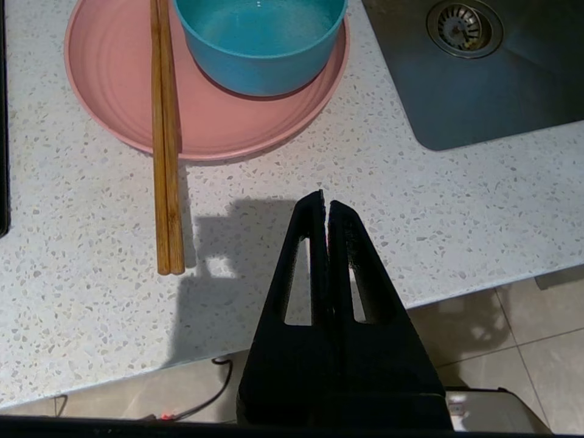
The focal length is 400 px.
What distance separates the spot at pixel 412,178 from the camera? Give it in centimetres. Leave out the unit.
31.1
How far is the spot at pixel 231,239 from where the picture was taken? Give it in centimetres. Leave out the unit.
29.5
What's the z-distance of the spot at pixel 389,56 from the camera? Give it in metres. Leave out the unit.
0.343
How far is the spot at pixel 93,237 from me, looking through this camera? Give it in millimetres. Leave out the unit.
291
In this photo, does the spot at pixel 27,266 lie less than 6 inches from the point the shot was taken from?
no
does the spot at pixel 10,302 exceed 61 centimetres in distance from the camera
no
